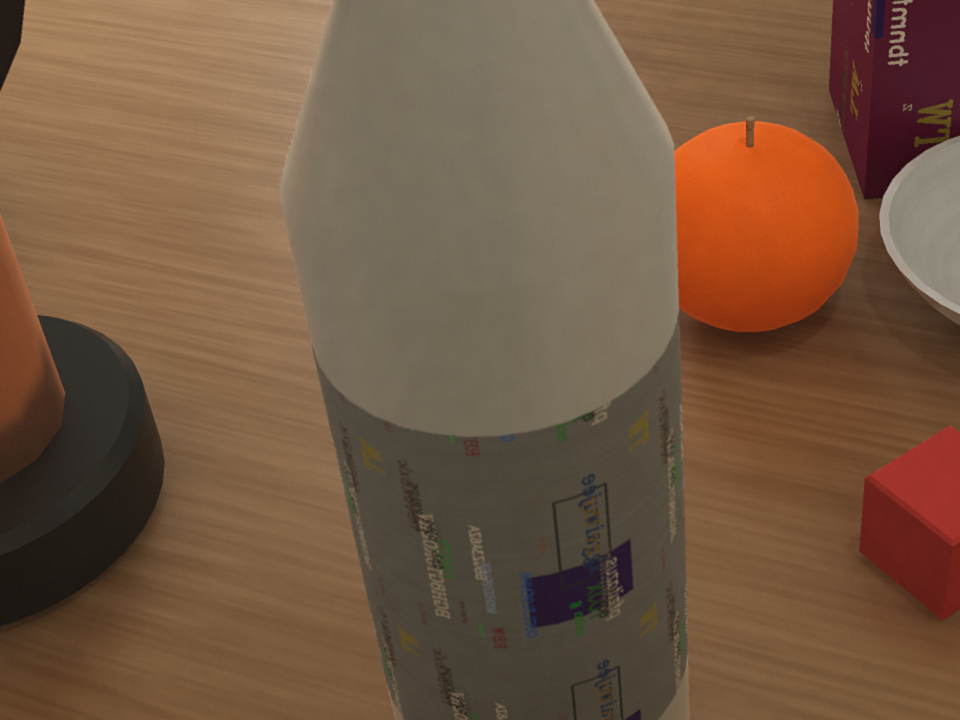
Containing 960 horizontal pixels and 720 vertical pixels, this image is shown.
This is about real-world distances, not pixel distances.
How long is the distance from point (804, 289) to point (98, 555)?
0.757 ft

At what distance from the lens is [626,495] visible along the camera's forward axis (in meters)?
0.34

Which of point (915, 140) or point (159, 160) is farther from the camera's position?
point (159, 160)

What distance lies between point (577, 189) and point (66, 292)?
360mm

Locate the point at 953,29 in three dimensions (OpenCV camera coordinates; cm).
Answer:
(15.8, -11.0, 55.6)

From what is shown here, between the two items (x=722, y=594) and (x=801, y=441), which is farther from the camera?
(x=801, y=441)

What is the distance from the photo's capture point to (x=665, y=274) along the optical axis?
318mm

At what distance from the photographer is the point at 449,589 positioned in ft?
1.14

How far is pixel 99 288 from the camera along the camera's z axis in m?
0.61

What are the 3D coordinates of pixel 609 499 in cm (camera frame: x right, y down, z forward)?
(2.6, 2.8, 33.6)

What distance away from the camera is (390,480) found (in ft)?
1.09

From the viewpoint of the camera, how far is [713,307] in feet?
1.73

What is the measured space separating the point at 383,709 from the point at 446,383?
175 mm

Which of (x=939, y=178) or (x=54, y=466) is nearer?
(x=54, y=466)

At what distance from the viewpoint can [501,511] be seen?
1.079ft

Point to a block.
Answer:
(918, 521)

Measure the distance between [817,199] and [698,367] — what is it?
2.69 inches

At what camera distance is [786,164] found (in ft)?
1.70
